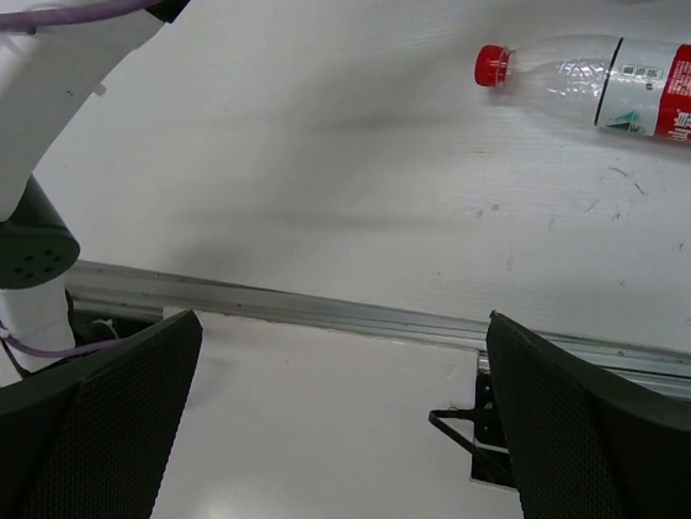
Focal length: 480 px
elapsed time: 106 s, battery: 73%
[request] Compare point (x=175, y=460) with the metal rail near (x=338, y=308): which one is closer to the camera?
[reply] metal rail near (x=338, y=308)
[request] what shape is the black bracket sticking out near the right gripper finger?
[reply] its protruding part is roughly triangular, with an open middle.
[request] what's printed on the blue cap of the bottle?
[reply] the cap is red, not blue
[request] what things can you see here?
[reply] a plastic bottle, metal rails, a white robot arm, a purple cable, a black bracket and gripper fingers
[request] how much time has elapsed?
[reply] 106 s
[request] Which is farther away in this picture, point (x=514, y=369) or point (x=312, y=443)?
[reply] point (x=312, y=443)
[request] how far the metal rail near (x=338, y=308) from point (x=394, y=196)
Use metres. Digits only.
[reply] 0.135
